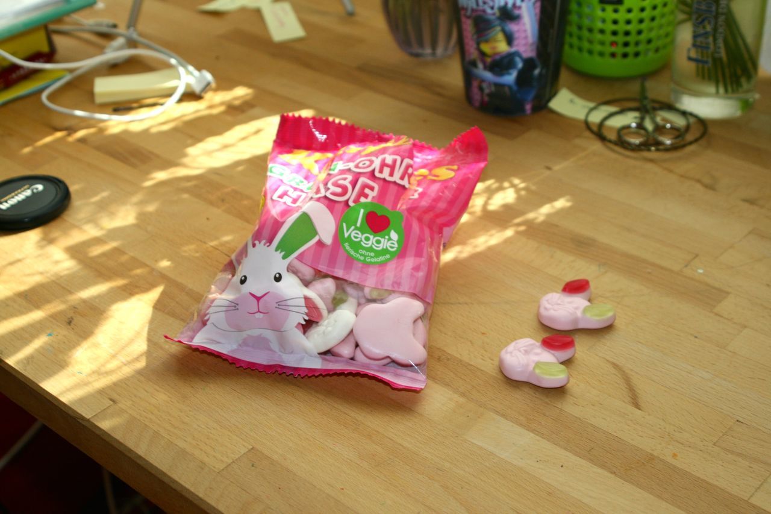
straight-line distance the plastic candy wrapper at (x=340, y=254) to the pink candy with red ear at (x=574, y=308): 0.128 m
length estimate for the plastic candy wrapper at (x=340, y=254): 0.170 m
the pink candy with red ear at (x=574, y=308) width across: 0.027 m
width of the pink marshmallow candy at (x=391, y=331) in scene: 0.035 m
